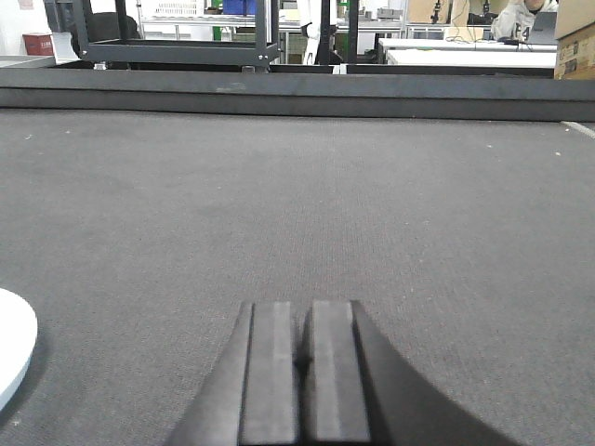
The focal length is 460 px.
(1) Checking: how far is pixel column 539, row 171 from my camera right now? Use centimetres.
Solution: 64.6
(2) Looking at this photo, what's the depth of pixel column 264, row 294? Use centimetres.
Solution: 38.6
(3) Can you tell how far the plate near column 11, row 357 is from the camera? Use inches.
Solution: 11.8
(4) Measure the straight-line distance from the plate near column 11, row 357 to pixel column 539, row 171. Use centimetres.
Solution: 64.6
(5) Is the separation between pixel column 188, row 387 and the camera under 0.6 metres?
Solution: yes
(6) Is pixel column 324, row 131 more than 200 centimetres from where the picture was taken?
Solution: no
